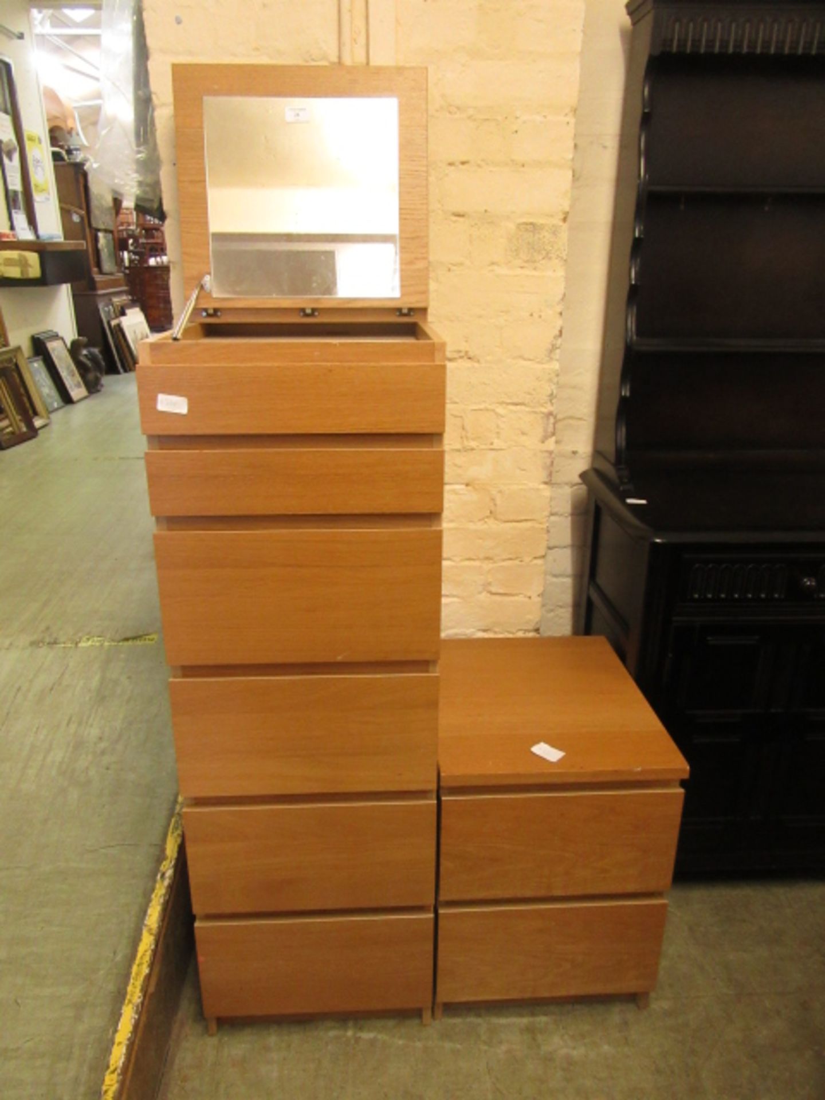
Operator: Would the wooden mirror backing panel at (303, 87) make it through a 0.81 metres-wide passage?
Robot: Yep.
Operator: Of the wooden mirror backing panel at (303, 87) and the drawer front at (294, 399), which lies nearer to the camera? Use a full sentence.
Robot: Checking the wooden mirror backing panel at (303, 87) against the drawer front at (294, 399), the one with less depth is the drawer front.
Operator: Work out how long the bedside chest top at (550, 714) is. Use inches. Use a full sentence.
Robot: Taking its longest dimension, the bedside chest top at (550, 714) measures about 16.6 inches.
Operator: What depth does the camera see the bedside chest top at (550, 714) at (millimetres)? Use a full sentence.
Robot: From where the picture was taken, the bedside chest top at (550, 714) is about 1848 millimetres away.
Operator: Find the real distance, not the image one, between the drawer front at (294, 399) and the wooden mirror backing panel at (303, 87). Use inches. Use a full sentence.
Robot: distance from the drawer front at (294, 399) to the wooden mirror backing panel at (303, 87) is roughly 24.0 inches
